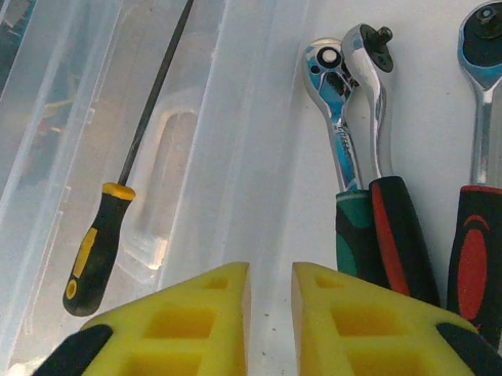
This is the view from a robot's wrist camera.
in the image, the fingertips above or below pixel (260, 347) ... above
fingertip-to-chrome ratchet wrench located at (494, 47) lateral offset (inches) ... 3.8 to the right
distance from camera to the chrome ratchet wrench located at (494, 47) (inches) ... 6.7
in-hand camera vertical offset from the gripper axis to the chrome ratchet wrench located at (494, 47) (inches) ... 1.2 up
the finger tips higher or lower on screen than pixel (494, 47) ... lower
